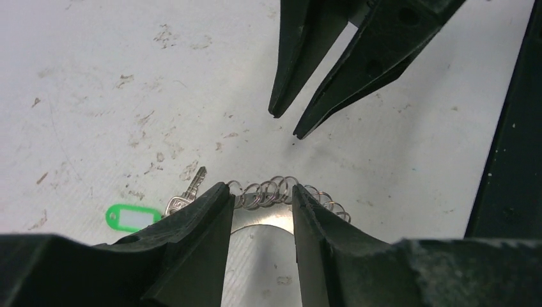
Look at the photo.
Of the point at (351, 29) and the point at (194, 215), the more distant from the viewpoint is the point at (351, 29).
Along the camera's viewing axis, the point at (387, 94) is 0.268 meters out.
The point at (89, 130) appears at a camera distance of 0.273 meters.
